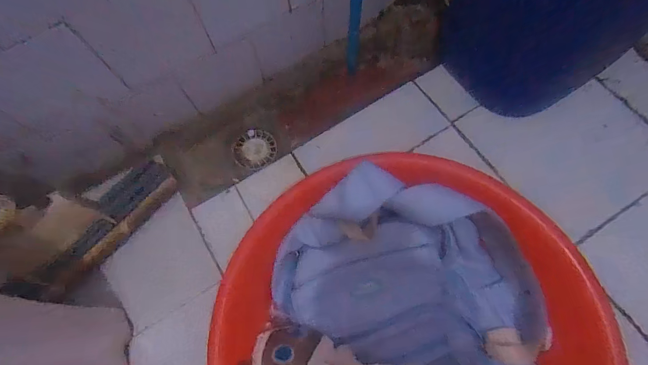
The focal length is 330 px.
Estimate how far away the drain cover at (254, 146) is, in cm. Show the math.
Edges: (232, 149), (277, 149)
Actual size: about 9.8 cm
Size in the image = 277 - 232 = 45 px
Distance from the camera = focal length * actual size / size in the image = 330 * 9.8 / 45 = 71.9 cm
